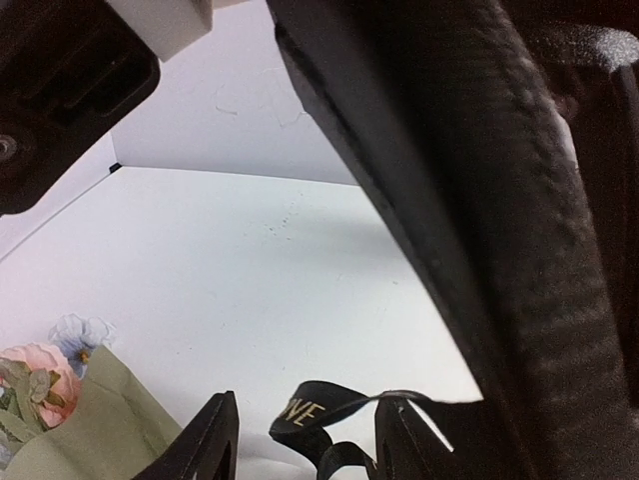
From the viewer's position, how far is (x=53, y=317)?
30.8cm

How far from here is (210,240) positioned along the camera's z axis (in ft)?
1.431

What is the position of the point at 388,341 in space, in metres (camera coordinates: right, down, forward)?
(0.073, 0.101, 0.303)

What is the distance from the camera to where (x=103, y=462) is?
0.520 feet

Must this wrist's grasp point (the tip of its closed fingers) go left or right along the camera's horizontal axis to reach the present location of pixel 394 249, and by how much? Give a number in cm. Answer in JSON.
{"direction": "right", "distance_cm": 10.6}

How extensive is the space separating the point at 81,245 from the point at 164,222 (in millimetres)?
135

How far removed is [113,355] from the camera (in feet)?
0.699

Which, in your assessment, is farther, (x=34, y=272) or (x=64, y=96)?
(x=34, y=272)

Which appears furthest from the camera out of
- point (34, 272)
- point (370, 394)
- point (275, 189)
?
point (275, 189)

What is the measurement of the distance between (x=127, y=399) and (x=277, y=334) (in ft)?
0.501

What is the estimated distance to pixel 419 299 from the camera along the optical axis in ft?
1.140

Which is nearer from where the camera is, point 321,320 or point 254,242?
point 321,320

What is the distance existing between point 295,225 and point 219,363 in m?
0.230

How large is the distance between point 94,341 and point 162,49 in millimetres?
284

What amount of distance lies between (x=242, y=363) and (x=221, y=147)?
0.453 metres

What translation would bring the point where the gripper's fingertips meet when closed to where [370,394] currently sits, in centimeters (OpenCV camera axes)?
(4.9, 8.1, 16.4)

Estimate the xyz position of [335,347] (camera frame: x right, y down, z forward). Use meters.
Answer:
(0.023, 0.104, 0.299)

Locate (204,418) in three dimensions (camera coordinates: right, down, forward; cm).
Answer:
(-2.7, 4.7, 7.5)

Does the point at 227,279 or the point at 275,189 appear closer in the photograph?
the point at 227,279

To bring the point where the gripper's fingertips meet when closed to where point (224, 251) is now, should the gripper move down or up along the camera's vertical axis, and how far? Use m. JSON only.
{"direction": "up", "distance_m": 0.030}

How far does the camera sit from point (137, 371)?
0.267 metres

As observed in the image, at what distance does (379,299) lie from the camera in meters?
0.349

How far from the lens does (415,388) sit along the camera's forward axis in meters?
0.260

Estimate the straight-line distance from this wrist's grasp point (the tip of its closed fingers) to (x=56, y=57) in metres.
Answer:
0.103

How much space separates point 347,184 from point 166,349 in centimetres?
40.2

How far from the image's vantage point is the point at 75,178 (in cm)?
57.4

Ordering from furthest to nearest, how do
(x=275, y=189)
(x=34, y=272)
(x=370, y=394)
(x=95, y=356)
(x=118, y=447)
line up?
(x=275, y=189)
(x=34, y=272)
(x=370, y=394)
(x=95, y=356)
(x=118, y=447)
